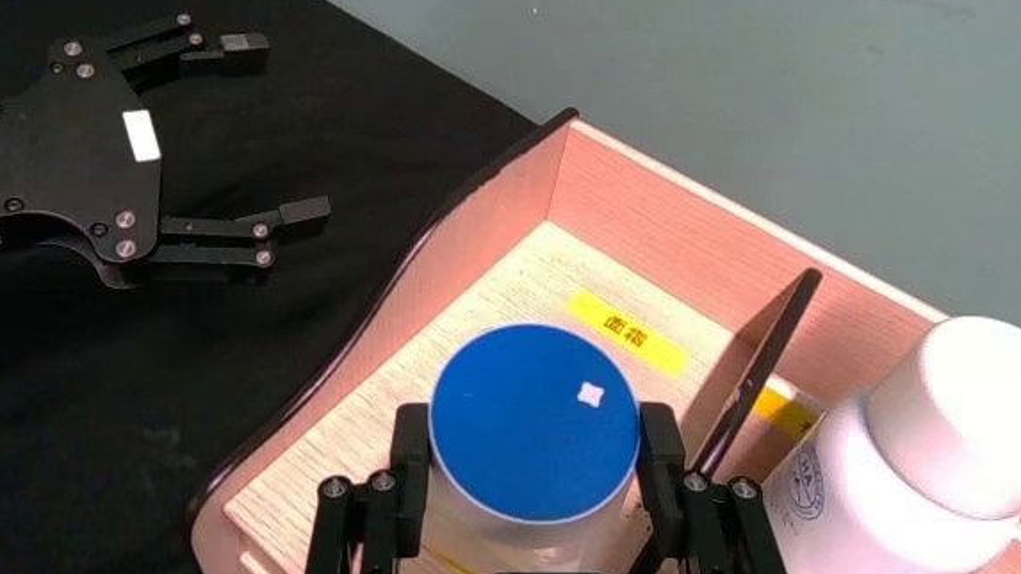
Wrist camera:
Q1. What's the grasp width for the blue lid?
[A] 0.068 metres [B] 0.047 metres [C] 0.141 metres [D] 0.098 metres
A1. B

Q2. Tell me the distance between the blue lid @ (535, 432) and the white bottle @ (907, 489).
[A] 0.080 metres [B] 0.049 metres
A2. A

